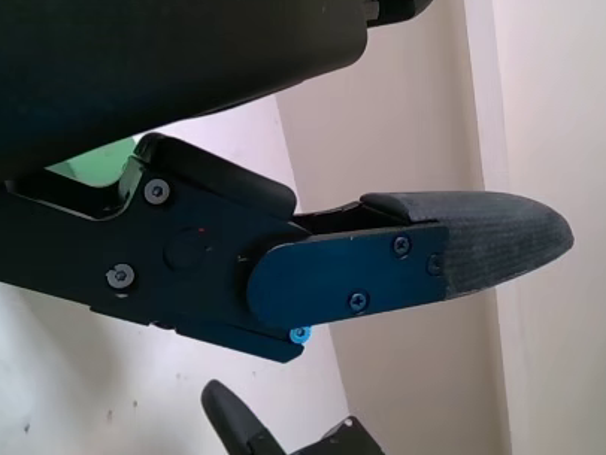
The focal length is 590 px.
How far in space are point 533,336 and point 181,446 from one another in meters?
0.558

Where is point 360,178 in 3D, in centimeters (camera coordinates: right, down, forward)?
(6.5, -5.6, 65.8)

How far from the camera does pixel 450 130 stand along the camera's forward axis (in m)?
0.627

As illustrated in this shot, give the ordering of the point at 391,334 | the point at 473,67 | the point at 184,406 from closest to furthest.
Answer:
the point at 184,406
the point at 473,67
the point at 391,334

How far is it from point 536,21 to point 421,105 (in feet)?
0.475

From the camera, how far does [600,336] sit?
0.741 m

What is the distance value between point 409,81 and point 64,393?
477 millimetres

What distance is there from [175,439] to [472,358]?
19.96 inches

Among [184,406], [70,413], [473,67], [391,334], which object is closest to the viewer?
[70,413]

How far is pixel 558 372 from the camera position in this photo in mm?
768

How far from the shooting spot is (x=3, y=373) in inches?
8.35

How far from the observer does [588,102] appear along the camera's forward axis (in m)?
0.618

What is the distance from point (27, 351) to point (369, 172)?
477mm

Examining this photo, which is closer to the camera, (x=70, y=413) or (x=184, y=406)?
(x=70, y=413)

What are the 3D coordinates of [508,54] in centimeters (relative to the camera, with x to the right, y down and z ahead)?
(21.7, -18.3, 60.3)

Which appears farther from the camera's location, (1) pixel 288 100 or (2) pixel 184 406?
(1) pixel 288 100

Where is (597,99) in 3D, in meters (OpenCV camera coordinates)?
(0.319, -0.139, 0.616)

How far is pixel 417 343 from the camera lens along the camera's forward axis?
0.736 meters

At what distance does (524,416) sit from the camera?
71.2 centimetres

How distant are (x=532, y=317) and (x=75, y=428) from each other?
62.2 cm

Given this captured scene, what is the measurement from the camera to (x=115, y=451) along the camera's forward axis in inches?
10.49

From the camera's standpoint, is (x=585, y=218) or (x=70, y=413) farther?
(x=585, y=218)

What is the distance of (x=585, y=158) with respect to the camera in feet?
2.114
